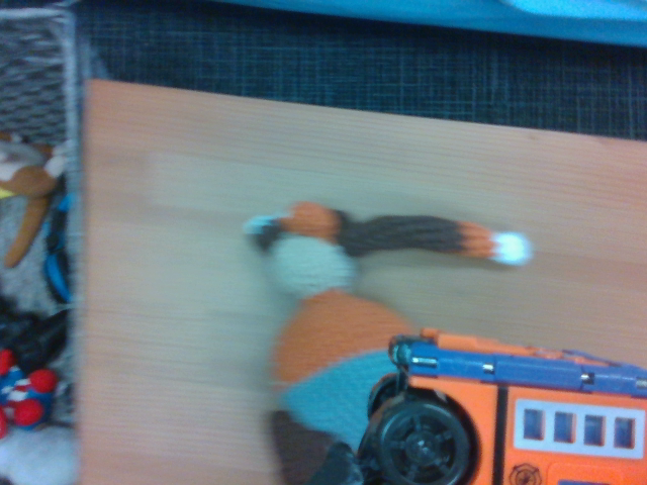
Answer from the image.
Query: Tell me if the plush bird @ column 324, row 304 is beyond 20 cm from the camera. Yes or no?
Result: yes
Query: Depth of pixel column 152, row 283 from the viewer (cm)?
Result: 34 cm from the camera.
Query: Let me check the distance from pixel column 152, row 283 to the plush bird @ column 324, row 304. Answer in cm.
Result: About 10 cm, straight-line.
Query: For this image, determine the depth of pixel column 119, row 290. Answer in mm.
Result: That's 344 mm.
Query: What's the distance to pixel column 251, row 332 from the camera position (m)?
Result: Depth: 0.34 m.
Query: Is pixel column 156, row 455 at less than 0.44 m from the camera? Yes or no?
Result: yes
